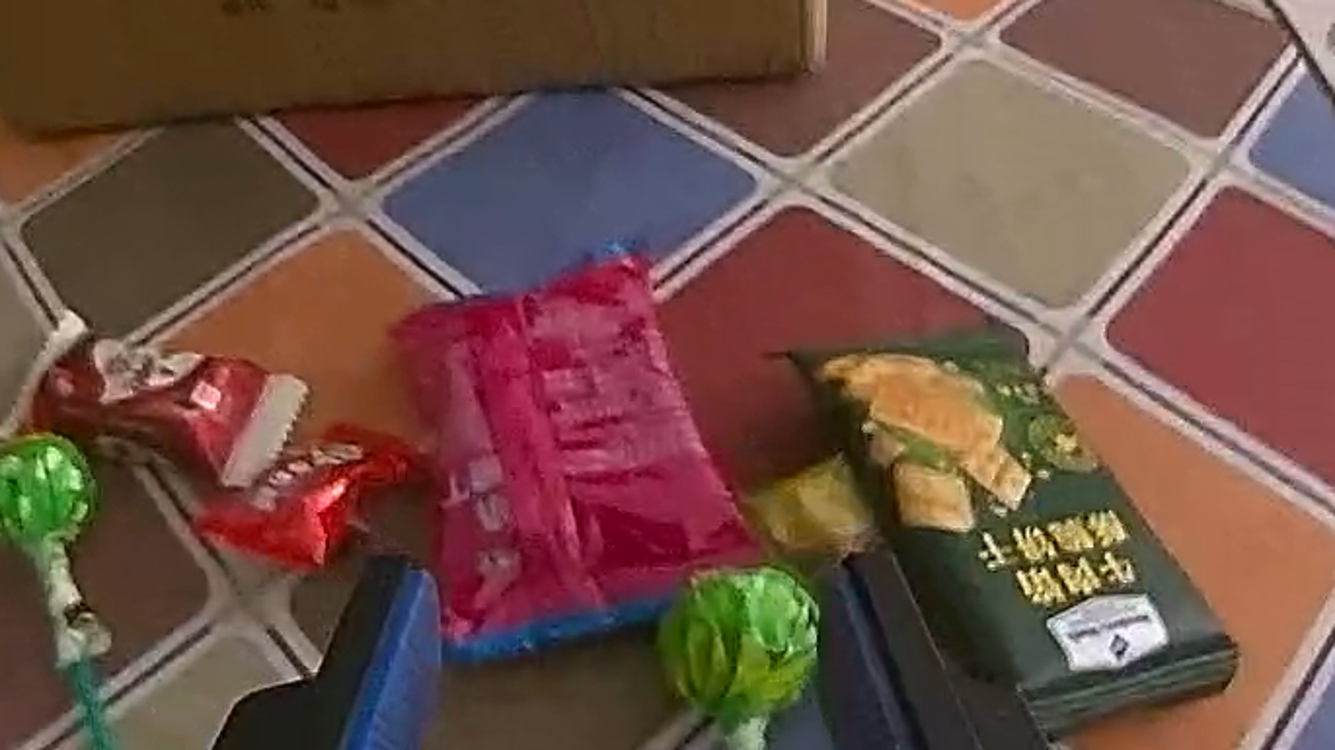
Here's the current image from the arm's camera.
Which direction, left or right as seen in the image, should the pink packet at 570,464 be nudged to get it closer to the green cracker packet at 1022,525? Right
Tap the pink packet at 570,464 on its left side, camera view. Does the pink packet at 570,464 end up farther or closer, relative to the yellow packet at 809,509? Closer
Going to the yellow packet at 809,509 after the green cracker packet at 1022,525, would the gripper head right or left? Left
